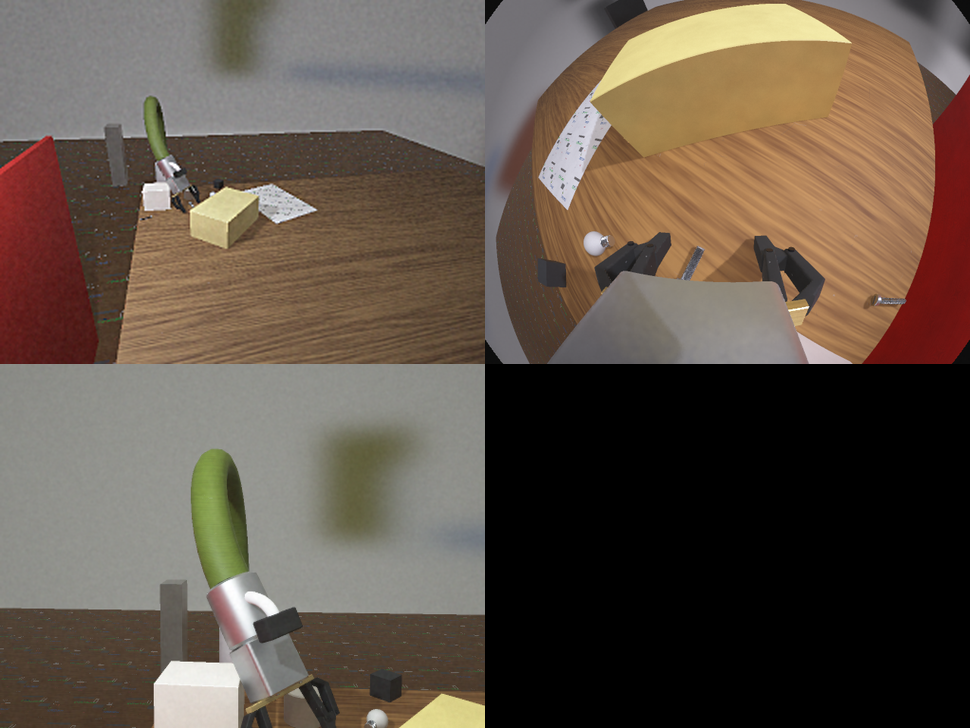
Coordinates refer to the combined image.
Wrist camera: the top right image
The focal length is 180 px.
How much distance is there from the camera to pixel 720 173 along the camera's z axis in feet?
0.56

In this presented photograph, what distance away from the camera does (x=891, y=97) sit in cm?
17.8

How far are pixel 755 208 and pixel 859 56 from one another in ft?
1.23

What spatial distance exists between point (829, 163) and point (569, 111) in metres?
0.57

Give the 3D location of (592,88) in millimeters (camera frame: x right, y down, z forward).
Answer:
(-356, -244, 334)

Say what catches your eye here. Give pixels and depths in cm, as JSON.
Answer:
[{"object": "bulb", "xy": [597, 243], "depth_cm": 14.0}, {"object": "bolt", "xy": [692, 264], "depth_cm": 13.3}, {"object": "box", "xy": [722, 76], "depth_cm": 12.0}, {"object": "cube", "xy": [552, 273], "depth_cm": 12.9}]

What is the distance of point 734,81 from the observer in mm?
125

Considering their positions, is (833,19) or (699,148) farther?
(833,19)

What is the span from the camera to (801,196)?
0.490 feet

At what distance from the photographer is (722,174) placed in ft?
0.56

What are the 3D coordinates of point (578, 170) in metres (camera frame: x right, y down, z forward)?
(-0.235, -0.017, 0.215)

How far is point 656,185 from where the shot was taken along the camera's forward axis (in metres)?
0.18

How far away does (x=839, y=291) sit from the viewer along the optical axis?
0.11 meters

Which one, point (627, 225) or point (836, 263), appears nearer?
point (836, 263)

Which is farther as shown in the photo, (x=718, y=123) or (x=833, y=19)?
(x=833, y=19)

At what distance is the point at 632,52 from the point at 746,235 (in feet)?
0.69

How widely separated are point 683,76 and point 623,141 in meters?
0.15

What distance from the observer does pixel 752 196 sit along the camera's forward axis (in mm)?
157
